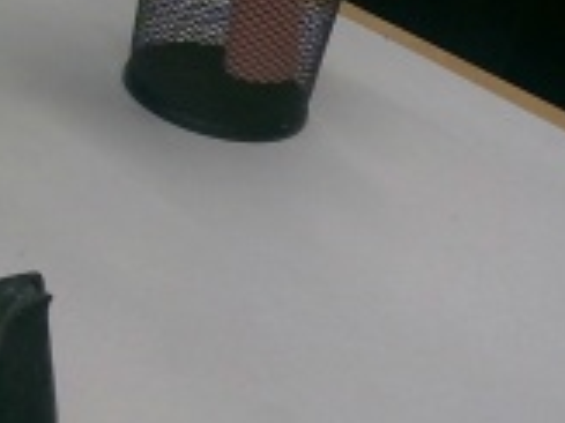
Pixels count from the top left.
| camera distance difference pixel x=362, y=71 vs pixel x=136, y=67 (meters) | 0.104 |
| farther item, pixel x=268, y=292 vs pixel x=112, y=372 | pixel x=268, y=292 |
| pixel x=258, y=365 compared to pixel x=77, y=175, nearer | pixel x=258, y=365 |
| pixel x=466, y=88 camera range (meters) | 0.446 |
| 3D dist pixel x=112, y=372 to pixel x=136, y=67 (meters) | 0.162 |
